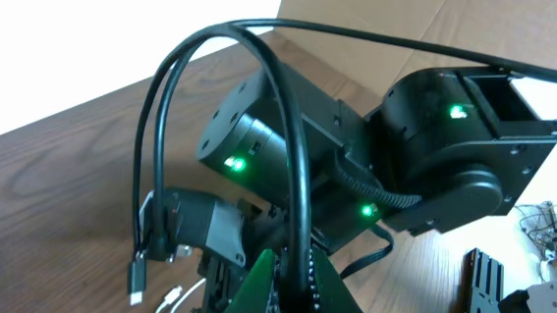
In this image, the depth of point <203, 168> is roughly 22.4 inches.
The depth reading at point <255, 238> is 9.1 inches.
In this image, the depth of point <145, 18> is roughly 23.2 inches.
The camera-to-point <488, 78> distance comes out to 6.4 inches.
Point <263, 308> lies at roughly 2.5 inches from the camera.
